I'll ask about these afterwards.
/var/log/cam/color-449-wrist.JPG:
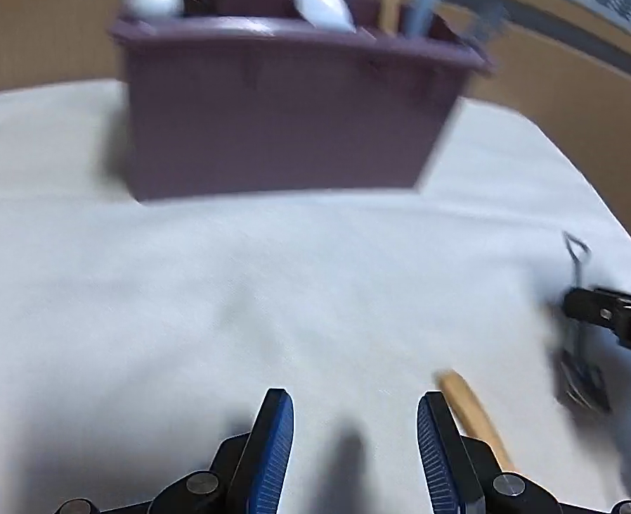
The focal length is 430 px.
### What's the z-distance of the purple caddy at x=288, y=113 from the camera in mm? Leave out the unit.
204

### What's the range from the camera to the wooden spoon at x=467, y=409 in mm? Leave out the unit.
173

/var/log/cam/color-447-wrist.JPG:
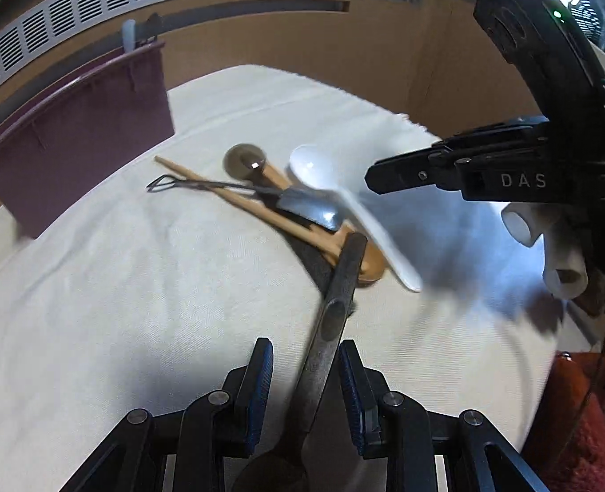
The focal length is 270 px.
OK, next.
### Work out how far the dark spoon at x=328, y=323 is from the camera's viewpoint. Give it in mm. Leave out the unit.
121

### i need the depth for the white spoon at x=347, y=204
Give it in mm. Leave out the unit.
177

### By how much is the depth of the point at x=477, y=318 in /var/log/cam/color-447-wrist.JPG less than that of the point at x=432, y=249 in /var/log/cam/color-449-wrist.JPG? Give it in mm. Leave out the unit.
102

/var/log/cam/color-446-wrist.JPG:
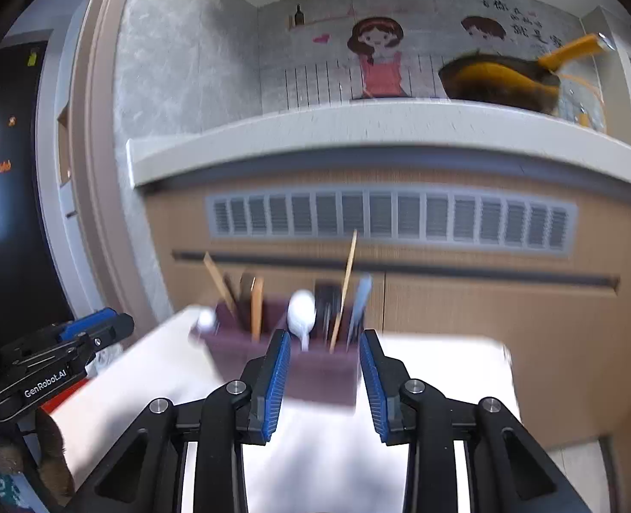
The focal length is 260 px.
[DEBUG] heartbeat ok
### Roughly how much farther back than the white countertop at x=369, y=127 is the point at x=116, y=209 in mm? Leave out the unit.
137

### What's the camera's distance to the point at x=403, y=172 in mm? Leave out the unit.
307

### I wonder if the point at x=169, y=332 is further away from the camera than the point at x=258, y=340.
yep

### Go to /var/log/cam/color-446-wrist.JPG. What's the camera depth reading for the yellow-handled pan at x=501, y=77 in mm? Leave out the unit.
315

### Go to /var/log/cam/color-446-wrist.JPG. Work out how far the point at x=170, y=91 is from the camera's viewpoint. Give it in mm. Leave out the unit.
498

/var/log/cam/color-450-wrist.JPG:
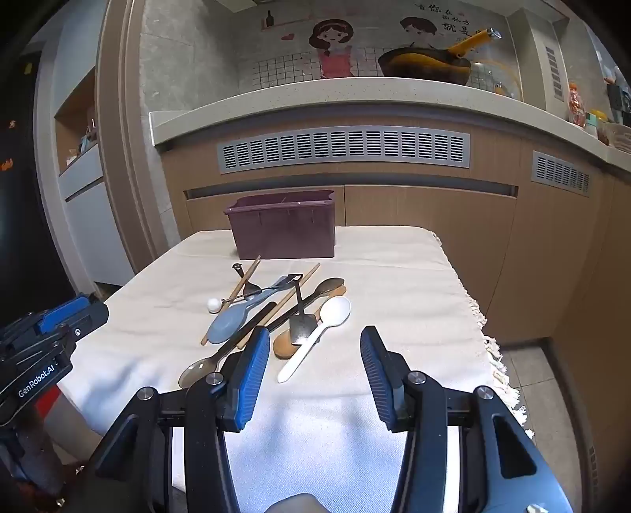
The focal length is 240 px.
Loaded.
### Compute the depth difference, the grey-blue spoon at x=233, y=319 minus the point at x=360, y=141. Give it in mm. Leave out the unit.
-172

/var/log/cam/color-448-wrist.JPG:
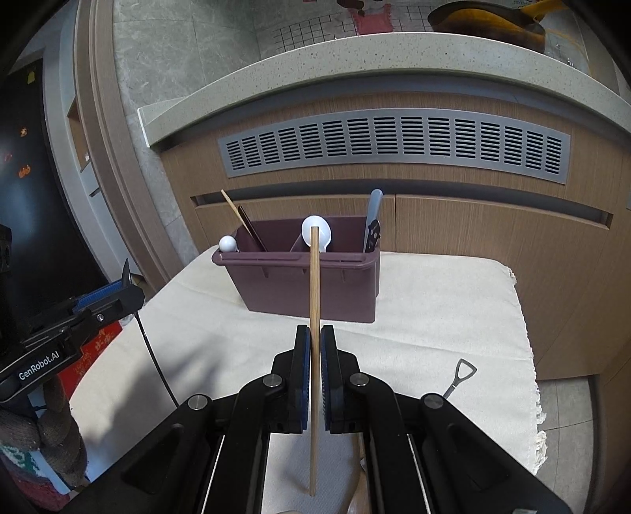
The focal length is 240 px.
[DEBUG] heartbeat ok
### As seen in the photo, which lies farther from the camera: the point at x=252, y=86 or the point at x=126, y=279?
point at x=252, y=86

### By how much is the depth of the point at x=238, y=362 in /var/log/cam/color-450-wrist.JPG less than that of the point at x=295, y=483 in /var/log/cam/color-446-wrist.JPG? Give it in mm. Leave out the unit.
91

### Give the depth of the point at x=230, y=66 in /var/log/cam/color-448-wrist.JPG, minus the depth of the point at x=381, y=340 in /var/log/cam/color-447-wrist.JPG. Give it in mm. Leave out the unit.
438

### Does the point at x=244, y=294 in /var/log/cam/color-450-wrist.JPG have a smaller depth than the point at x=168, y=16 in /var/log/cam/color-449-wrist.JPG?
nope

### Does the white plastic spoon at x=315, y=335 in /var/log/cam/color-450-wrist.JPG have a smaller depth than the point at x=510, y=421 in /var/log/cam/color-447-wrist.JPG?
nope

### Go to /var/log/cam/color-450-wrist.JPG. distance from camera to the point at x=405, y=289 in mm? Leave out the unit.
322

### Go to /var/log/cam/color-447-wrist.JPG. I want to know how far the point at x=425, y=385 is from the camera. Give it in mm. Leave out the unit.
115

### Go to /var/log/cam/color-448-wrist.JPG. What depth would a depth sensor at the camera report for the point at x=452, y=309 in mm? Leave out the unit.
268

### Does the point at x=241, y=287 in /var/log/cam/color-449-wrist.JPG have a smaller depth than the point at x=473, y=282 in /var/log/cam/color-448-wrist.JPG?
yep

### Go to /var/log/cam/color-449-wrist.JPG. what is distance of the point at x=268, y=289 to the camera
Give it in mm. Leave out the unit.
200

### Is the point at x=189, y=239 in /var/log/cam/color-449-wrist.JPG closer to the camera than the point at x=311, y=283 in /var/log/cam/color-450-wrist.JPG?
yep

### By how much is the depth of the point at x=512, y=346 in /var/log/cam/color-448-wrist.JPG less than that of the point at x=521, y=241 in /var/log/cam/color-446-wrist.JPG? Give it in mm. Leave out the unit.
75

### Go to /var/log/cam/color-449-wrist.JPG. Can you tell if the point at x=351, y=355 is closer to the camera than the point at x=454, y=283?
yep

